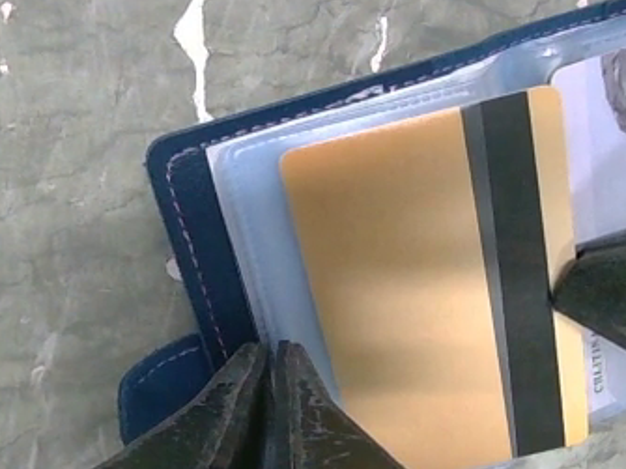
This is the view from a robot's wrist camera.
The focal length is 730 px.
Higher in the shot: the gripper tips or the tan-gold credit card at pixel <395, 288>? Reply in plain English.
In the shot, the tan-gold credit card at pixel <395, 288> appears higher than the gripper tips.
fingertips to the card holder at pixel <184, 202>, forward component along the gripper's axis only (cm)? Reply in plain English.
Along where the gripper points, the separation between its tips and the card holder at pixel <184, 202> is 1.6 cm.
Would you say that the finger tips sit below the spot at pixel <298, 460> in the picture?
No.
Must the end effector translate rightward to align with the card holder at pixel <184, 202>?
no
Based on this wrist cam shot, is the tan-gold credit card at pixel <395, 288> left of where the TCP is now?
no
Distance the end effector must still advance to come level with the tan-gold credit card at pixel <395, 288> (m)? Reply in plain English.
Projected onto the approach axis, the distance from the fingertips to the tan-gold credit card at pixel <395, 288> comes to 0.011 m.
